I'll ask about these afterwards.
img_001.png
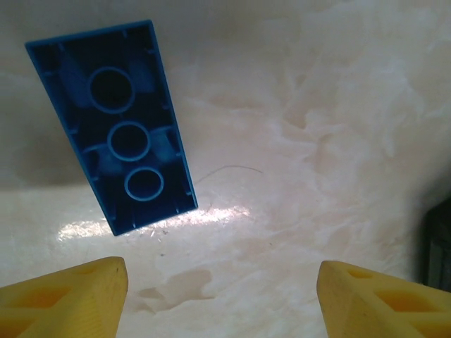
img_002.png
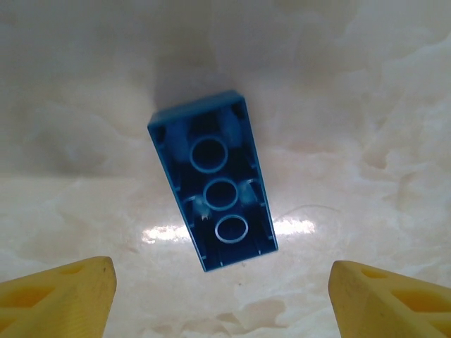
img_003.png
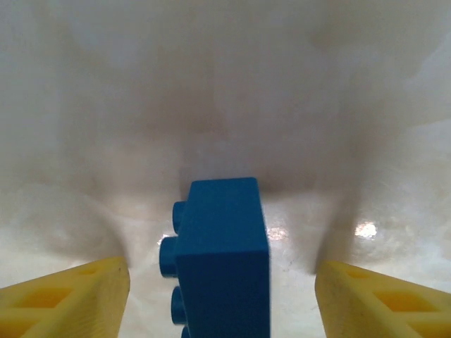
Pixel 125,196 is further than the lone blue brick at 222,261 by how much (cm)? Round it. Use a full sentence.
The depth of pixel 125,196 exceeds that of the lone blue brick at 222,261 by 3 cm.

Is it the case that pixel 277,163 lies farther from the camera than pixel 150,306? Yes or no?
no

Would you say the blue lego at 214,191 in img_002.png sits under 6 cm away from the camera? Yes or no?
no

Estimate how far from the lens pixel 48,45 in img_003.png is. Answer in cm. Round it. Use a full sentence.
Seen from the camera, pixel 48,45 in img_003.png lies at a depth of 7 cm.

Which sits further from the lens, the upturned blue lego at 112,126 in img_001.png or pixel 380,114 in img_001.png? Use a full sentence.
For pixel 380,114 in img_001.png versus the upturned blue lego at 112,126 in img_001.png, the deeper object is pixel 380,114 in img_001.png.

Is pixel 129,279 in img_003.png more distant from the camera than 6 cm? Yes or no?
yes

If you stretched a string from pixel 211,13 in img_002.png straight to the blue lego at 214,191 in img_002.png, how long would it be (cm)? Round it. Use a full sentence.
In the real scene, pixel 211,13 in img_002.png and the blue lego at 214,191 in img_002.png are separated by 6 cm, point to point.

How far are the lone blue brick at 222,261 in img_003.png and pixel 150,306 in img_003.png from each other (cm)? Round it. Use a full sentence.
From the lone blue brick at 222,261 in img_003.png to pixel 150,306 in img_003.png it is 7 cm.

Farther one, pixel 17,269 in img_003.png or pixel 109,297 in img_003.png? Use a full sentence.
Looking at pixel 17,269 in img_003.png and pixel 109,297 in img_003.png, the one further back is pixel 17,269 in img_003.png.

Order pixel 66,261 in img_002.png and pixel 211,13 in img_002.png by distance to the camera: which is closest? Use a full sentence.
Comparing pixel 66,261 in img_002.png and pixel 211,13 in img_002.png, the smaller distance from the camera belongs to pixel 211,13 in img_002.png.

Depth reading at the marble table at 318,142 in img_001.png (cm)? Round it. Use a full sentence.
The camera is separated from the marble table at 318,142 in img_001.png by 14 cm.

